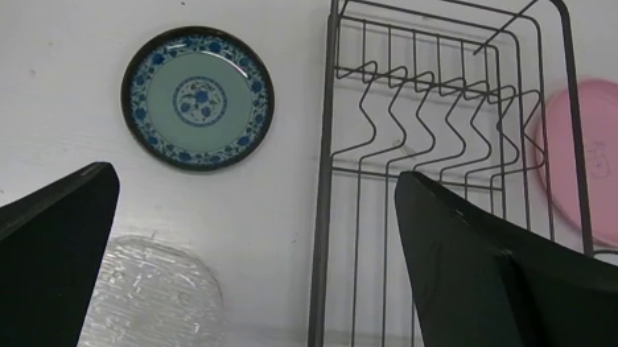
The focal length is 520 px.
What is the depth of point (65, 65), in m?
0.51
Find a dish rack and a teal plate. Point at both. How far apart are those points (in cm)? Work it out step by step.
Dish rack: pixel (446, 61), depth ~ 61.1 cm
Teal plate: pixel (197, 87), depth ~ 53.0 cm
Offset across the image ~ 28.4 cm
Depth offset = 61.1 - 53.0 = 8.1 cm
Straight-line distance = sqrt(offset across the image**2 + depth offset**2) = sqrt(28.4**2 + 8.1**2) = 29.5 cm
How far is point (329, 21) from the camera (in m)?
0.57
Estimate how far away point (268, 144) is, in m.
0.53
